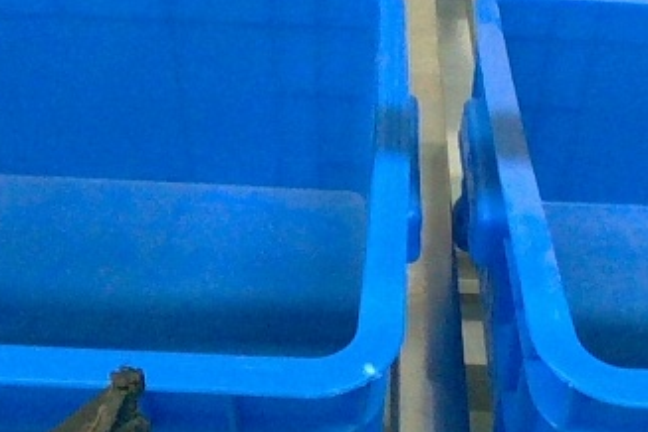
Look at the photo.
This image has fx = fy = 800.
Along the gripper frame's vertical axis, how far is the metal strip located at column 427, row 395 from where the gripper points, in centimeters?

21.1 cm down

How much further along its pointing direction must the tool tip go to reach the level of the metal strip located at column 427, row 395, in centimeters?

24.2 cm

